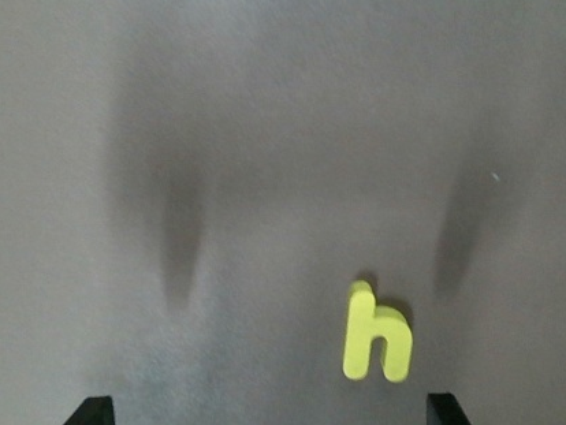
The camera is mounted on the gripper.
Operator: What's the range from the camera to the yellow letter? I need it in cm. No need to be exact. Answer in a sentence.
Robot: It's roughly 18 centimetres from the lens.
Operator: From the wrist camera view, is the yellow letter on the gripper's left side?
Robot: No
